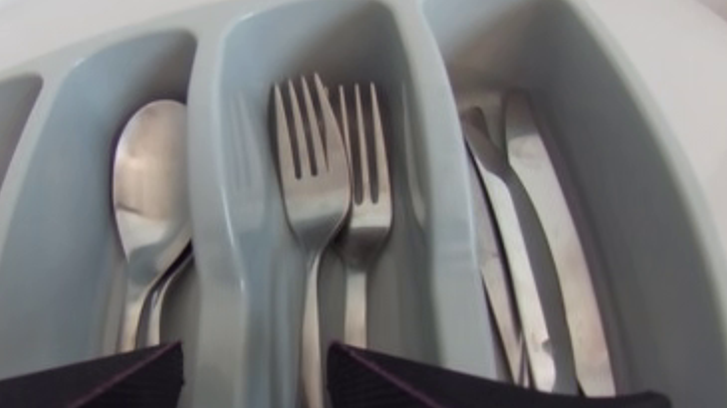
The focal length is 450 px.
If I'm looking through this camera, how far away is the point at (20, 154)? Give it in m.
0.117
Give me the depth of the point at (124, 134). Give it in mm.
156
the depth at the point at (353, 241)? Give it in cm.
14.7
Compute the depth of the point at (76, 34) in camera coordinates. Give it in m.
0.265
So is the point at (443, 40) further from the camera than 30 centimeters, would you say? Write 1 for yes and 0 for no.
0
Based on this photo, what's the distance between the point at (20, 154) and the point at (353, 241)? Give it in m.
0.115
